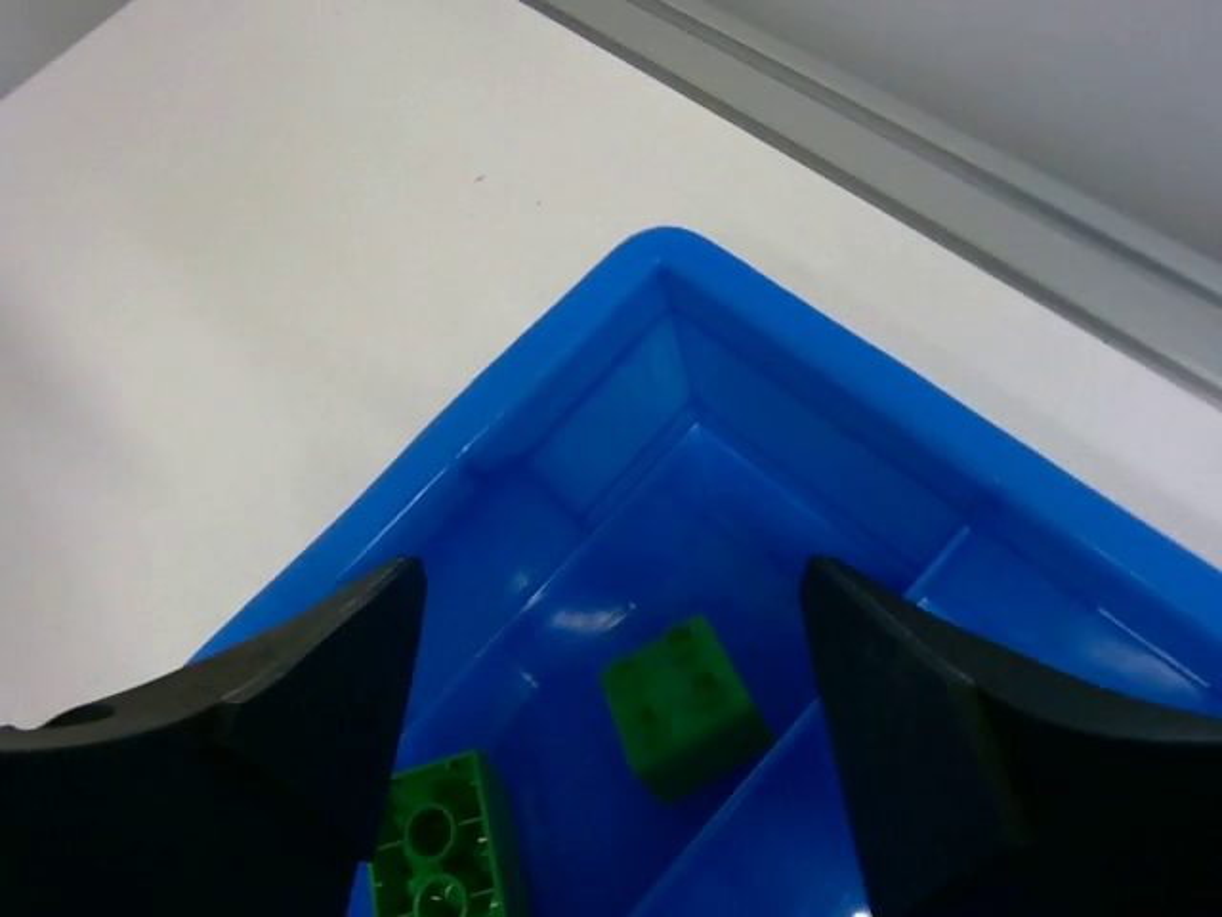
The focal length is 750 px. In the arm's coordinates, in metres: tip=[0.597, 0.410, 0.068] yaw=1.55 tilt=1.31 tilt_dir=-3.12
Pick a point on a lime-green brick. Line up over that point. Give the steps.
Lime-green brick: at (690, 725)
Where the gripper would land: (644, 631)
Offset right in the image ≈ 0.011 m
Offset up in the image ≈ -0.023 m
Image right, in the arm's axes = (cos(yaw), sin(yaw)) = (cos(1.55), sin(1.55)) = (0.021, 1.000)
Image up, in the arm's axes = (-sin(yaw), cos(yaw)) = (-1.000, 0.021)
Move = offset right × image right + offset up × image up = 0.011 × (0.021, 1.000) + (-0.023) × (-1.000, 0.021) = (0.023, 0.011) m
Target = tip + move = (0.597, 0.410) + (0.023, 0.011) = (0.620, 0.421) m
Distance to move = √(0.023² + 0.011²) = 0.025 m
Lined up to begin with (within 0.02 m)? 0.025 ≥ 0.02, so no
